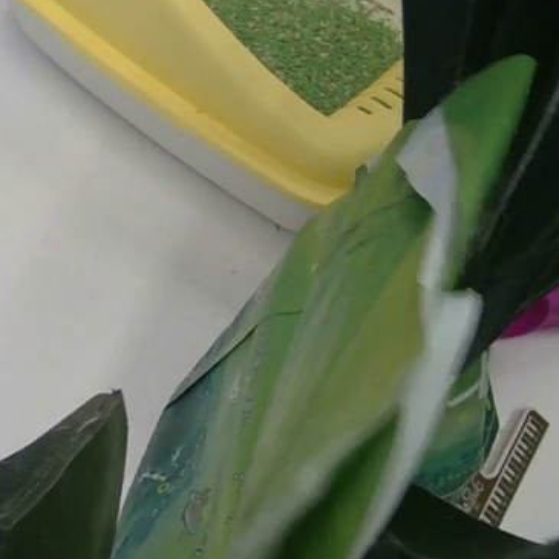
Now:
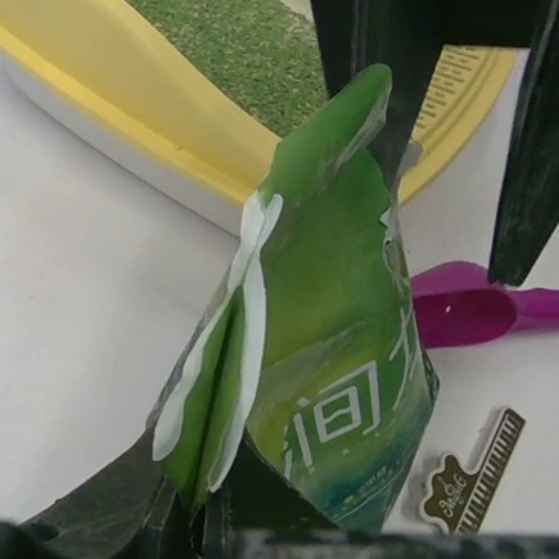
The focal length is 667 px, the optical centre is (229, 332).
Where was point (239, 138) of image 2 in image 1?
[264, 103]
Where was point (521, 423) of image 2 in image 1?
[544, 426]
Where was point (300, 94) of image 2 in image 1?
[329, 59]
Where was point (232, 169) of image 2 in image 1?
[252, 135]
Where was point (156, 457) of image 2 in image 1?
on the gripper
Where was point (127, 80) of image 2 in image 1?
[146, 32]
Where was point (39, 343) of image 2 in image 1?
[37, 312]
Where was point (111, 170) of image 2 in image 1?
[122, 130]
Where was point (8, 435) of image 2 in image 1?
[0, 409]
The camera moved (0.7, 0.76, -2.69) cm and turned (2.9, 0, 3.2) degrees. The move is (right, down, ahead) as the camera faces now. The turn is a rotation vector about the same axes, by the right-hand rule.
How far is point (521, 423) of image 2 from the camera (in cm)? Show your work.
Same point in image 1: (544, 426)
Lens distortion: small
Corrected for the turn = (544, 426) rotated by (-2.9, 0, -3.2) degrees = (552, 443)
Disparity in x = 552 - 521 = 31 px
Pixels from centre = 552 - 229 = 323 px
Depth = (focal length * move right - pixels from centre * move ahead) / disparity = (667 * 0.7 - 323 * (-2.69)) / 31 = (466.9 - (-868.87)) / 31 = 1335.77 / 31 = 43.1 cm
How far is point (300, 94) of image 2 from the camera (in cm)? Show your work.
Same point in image 1: (329, 59)
Lens distortion: small
Corrected for the turn = (329, 59) rotated by (-2.9, 0, -3.2) degrees = (313, 93)
Disparity in x = 313 - 300 = 13 px
Pixels from centre = 313 - 229 = 84 px
Depth = (focal length * move right - pixels from centre * move ahead) / disparity = (667 * 0.7 - 84 * (-2.69)) / 13 = (466.9 - (-225.96)) / 13 = 692.86 / 13 = 53.3 cm
